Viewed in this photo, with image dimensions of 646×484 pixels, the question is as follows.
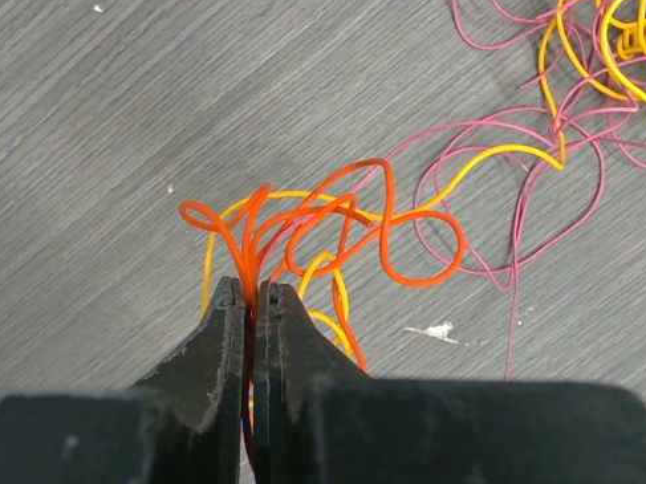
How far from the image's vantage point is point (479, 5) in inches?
8.71

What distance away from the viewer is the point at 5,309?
22.8cm

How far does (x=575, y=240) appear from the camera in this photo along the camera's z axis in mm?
248

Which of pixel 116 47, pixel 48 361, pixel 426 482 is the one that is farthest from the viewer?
pixel 48 361

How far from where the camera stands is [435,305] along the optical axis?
0.25 meters

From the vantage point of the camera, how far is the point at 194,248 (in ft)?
0.76

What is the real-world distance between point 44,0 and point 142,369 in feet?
0.50

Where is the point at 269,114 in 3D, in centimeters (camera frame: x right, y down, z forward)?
(-2.1, -5.0, 22.2)

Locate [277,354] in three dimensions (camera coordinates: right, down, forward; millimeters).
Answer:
(-8, 18, 94)

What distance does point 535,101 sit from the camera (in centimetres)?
23.2

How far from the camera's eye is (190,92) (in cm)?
21.6

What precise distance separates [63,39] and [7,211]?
0.236 ft

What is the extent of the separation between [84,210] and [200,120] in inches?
2.34

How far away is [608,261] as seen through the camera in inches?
9.92

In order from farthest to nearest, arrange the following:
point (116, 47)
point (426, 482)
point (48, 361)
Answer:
point (48, 361)
point (116, 47)
point (426, 482)

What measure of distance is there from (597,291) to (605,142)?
0.206 feet

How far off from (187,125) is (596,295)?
7.29 inches

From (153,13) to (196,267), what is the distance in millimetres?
100

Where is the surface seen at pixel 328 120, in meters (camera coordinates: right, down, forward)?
(0.002, -0.048, 0.225)

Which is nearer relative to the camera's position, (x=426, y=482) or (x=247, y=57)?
(x=426, y=482)

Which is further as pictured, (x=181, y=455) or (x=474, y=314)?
(x=474, y=314)

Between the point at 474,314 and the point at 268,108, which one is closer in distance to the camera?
the point at 268,108

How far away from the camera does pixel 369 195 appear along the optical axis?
0.23 meters
